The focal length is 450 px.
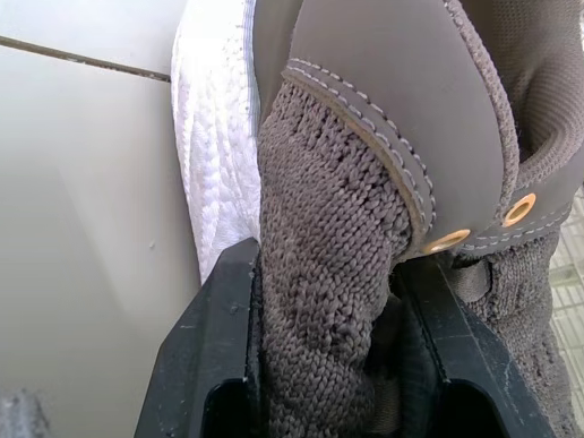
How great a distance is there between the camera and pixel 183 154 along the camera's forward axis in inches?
4.67

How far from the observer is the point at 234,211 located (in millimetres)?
104

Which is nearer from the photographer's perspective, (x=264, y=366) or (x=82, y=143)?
(x=264, y=366)

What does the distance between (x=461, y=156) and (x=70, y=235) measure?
9.0 centimetres

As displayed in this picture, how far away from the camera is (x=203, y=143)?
11.1 centimetres

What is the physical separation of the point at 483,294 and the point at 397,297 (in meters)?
0.021

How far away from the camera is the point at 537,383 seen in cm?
9.0

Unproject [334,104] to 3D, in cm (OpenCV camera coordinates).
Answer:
(0.6, -1.6, 6.1)

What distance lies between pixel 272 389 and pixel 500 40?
6.9 cm

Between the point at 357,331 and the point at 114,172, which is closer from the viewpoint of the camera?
the point at 357,331

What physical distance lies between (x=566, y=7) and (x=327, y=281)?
0.062 metres

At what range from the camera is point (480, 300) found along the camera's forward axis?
8.6 cm

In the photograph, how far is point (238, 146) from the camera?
0.102 meters

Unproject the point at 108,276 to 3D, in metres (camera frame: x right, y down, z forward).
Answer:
(-0.045, 0.014, 0.108)

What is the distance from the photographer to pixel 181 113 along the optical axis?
0.398 ft

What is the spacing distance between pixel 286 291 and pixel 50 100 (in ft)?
0.298

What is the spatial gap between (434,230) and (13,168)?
0.313 feet

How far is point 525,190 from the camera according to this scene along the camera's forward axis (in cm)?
7.3

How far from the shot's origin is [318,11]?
65 mm

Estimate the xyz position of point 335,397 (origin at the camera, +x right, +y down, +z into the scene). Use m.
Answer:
(0.006, 0.024, 0.061)

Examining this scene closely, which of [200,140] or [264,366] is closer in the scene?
[264,366]
